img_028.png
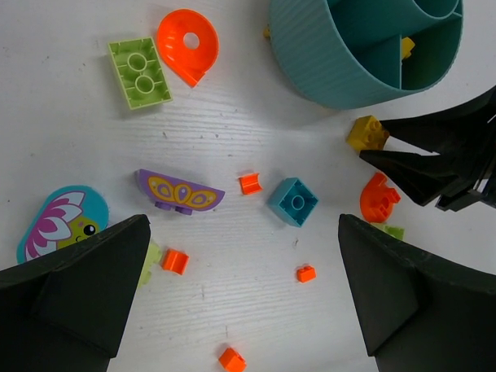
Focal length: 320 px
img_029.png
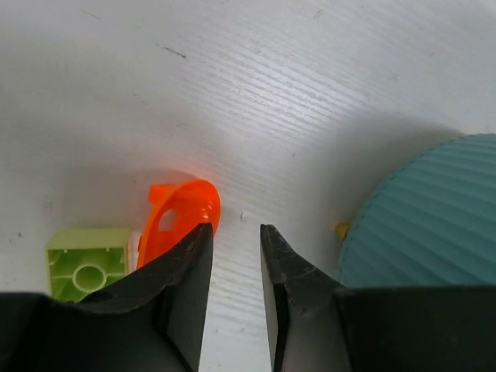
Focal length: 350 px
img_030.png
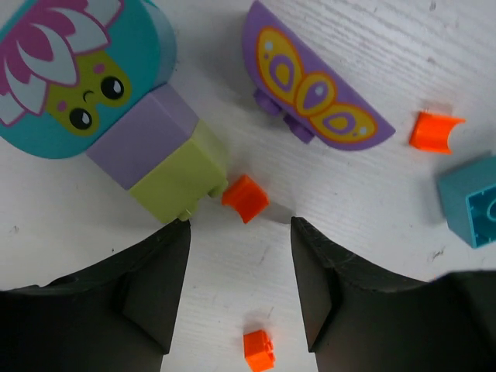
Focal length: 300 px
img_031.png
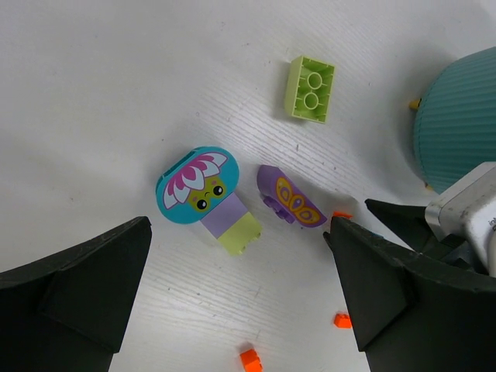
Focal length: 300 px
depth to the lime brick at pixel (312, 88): 24.1 cm.
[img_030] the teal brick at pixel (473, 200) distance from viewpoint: 13.9 cm.
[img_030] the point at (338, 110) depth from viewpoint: 10.1 cm.
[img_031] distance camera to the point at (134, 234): 13.3 cm.
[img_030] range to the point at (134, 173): 10.7 cm.
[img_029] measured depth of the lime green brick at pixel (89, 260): 14.3 cm.
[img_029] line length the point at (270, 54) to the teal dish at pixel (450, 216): 10.1 cm.
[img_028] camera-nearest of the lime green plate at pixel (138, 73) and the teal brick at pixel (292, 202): The lime green plate.
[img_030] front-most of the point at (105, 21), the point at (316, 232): The point at (105, 21).
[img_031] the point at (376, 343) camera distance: 9.7 cm.
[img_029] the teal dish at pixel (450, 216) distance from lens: 11.9 cm.
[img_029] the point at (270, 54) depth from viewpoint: 15.9 cm.
